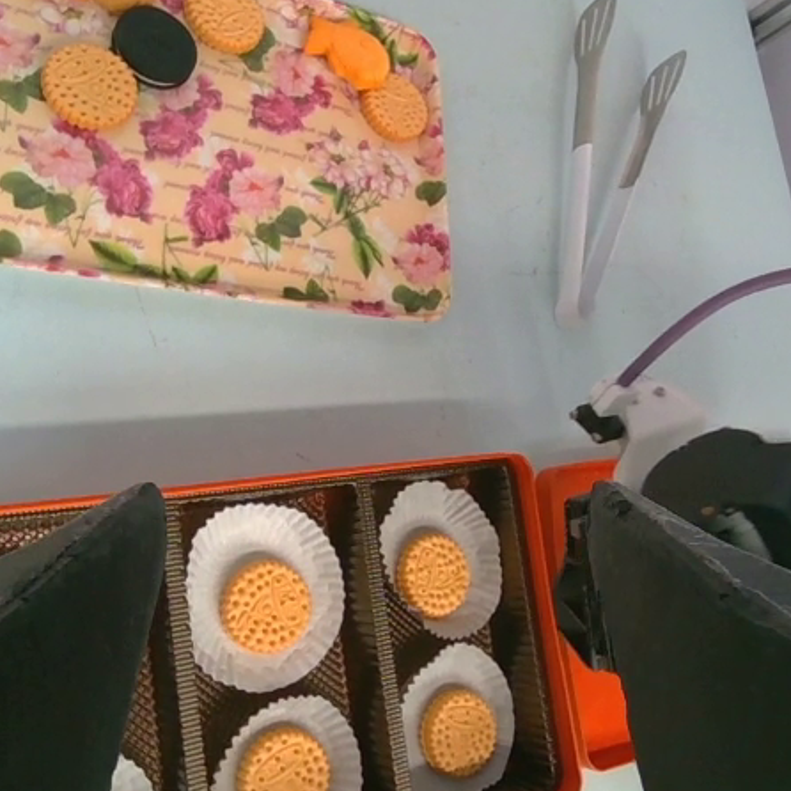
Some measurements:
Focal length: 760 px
**Question:** Would you say the white paper liner at (304, 712) is left or right of the gripper? Tell me briefly.
**Answer:** Left!

**Question:** What is the distance that the fingertips are from the tan cookie at (460, 717)? Tell me briefly.
**Answer:** Looks like 33.7 cm.

**Question:** Approach-axis distance from fingertips to the white paper liner at (304, 712), please. Tell me briefly.
**Answer:** Still 5.1 cm.

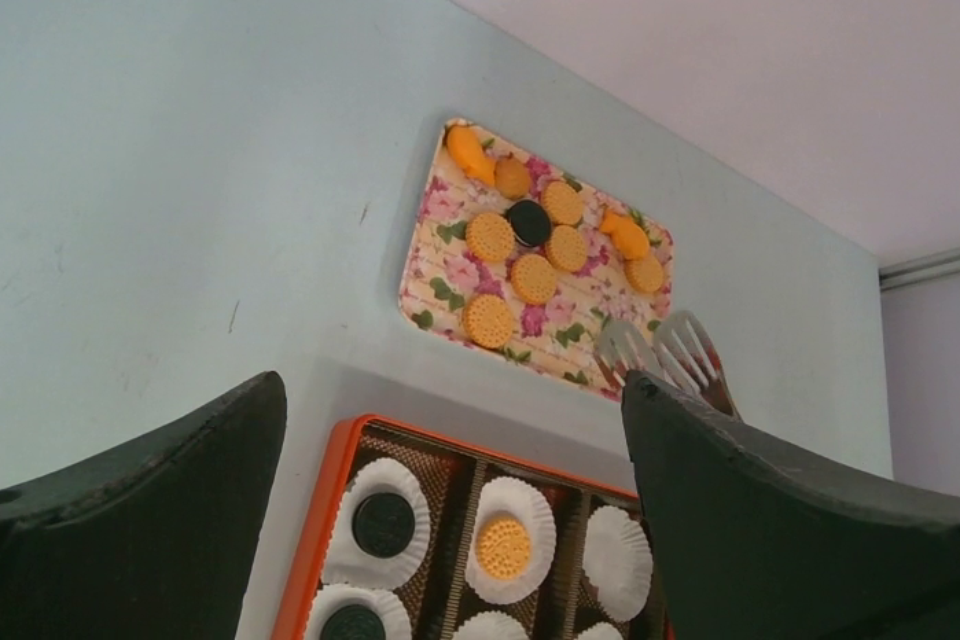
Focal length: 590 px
**Question:** Would you say the white paper liner at (352, 567) is left or right of the gripper? Tell me briefly.
**Answer:** Left!

**Question:** What is the distance that the fingertips are from the black cookie at (381, 522)? Tell me briefly.
**Answer:** Looks like 32.3 cm.

**Question:** Approach-axis distance from fingertips to the floral tray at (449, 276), please. Tell me briefly.
**Answer:** Still 27.6 cm.

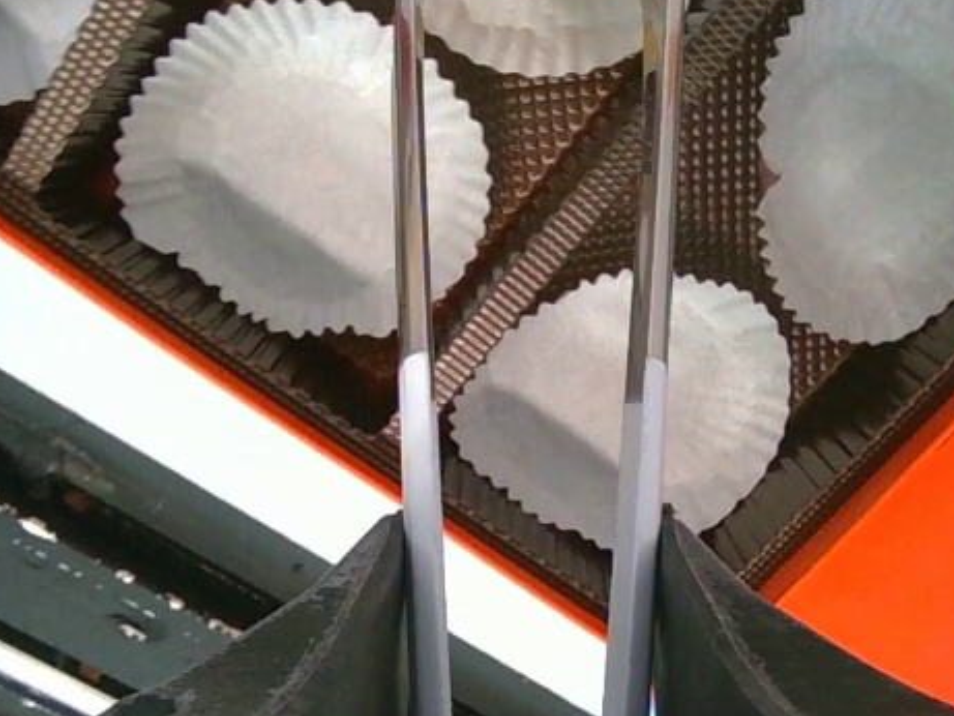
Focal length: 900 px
**Question:** Would you say the white paper liner at (911, 94) is left or right of the gripper? Tell me briefly.
**Answer:** Right!

**Question:** What is the distance that the fingertips are from the white paper cup at (253, 172)? Tell me briefly.
**Answer:** Looks like 14.4 cm.

**Question:** Approach-axis distance from fingertips to the white paper liner at (911, 94), please. Tell me briefly.
**Answer:** Still 14.1 cm.

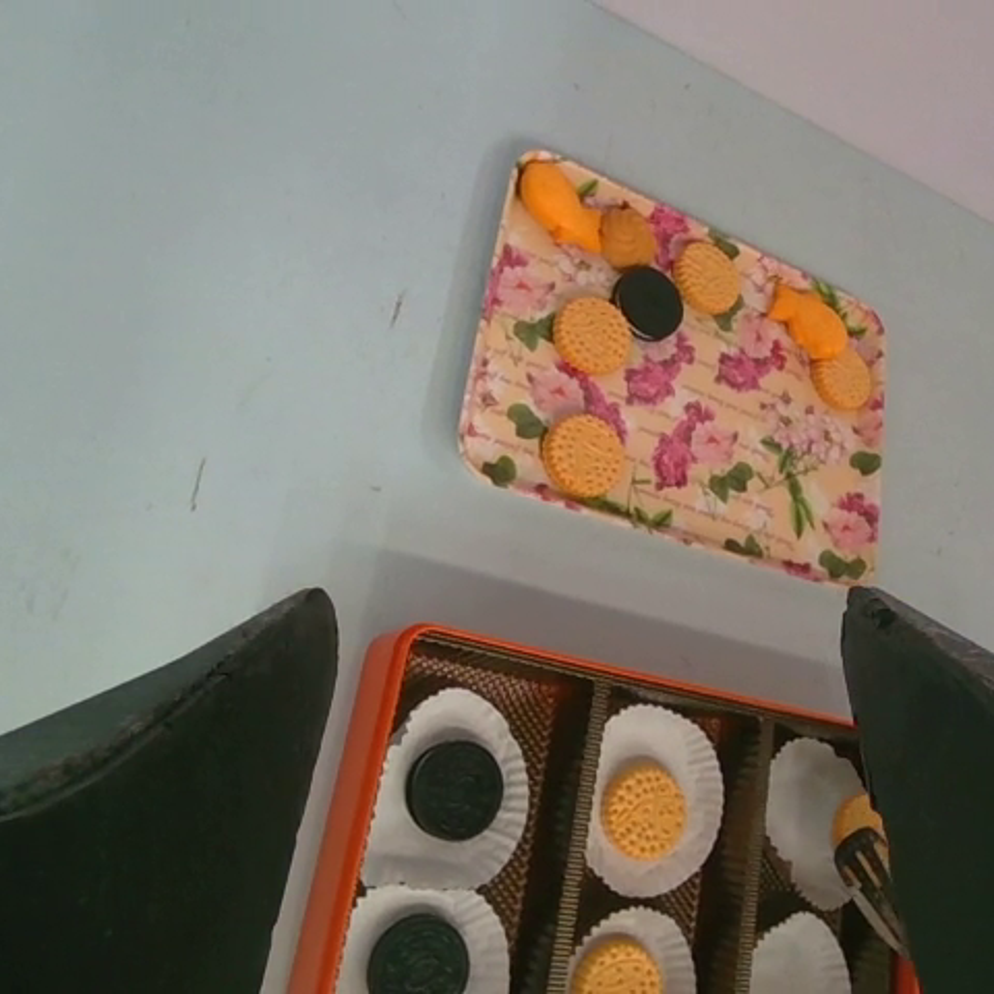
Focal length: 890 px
**Question:** Would you say the flowered tray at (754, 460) is left or right of the gripper? Tell me briefly.
**Answer:** Right!

**Question:** What is the distance that the fingertips are from the white paper cup at (419, 860)? Tell me briefly.
**Answer:** Looks like 31.4 cm.

**Question:** Approach-axis distance from fingertips to the black cookie at (454, 771), please. Tell me briefly.
**Answer:** Still 8.9 cm.

